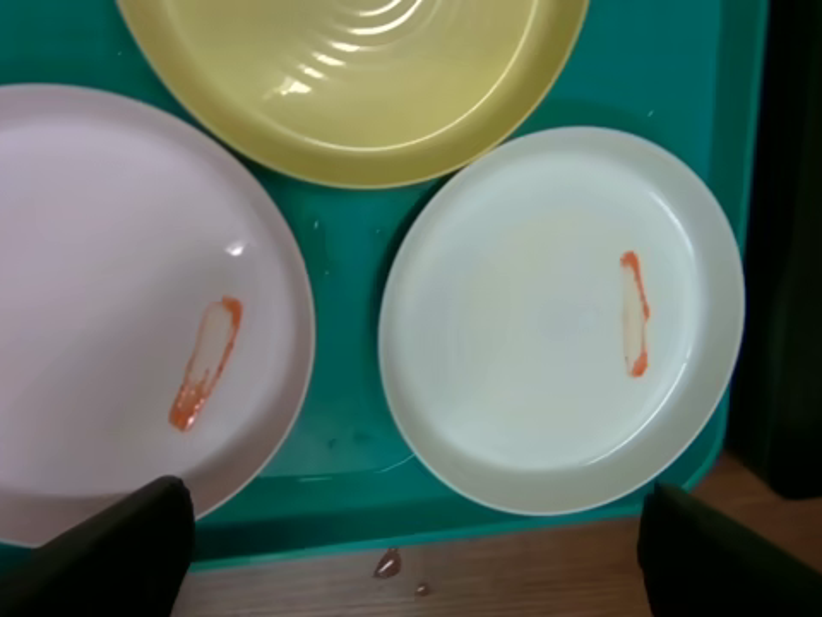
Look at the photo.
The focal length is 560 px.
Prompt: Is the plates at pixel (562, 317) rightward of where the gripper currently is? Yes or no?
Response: Yes

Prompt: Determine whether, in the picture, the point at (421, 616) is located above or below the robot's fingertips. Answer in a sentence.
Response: In the picture, the point at (421, 616) is below the robot's fingertips.

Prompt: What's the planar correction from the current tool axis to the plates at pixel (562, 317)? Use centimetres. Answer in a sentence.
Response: To center the plates at pixel (562, 317) on the tool axis, the gripper moves 7 cm right and 5 cm down.

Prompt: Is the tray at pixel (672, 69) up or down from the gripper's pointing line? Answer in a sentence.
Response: For pointing at the tray at pixel (672, 69), the required vertical shift in the gripper frame is up.

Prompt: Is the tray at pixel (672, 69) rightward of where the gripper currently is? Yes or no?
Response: Yes

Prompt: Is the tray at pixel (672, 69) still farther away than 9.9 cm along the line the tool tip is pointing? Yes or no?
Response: Yes

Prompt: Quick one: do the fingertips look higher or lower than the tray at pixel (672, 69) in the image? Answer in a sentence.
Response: The fingertips are lower in the image.

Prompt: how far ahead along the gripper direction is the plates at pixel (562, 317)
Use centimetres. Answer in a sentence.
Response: The forward distance from the fingertips along the gripper's pointing direction to the plates at pixel (562, 317) is 18 cm.

